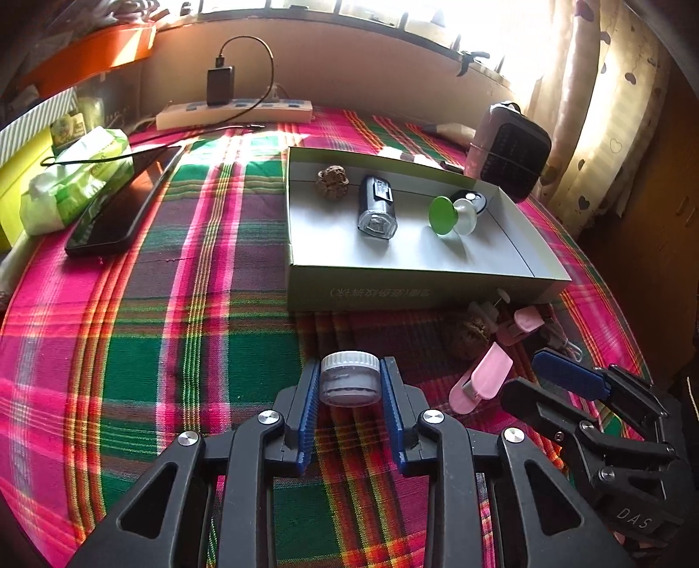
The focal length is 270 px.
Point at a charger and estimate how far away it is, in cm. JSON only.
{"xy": [220, 86], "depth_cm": 27.8}
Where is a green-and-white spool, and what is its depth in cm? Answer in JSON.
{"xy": [449, 215], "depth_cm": 20.7}
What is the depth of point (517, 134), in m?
0.249
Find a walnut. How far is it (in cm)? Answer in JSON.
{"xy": [332, 182], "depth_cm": 19.8}
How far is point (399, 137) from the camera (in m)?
0.401
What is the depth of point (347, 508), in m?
0.091
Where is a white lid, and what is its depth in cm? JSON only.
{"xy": [350, 359], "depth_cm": 10.9}
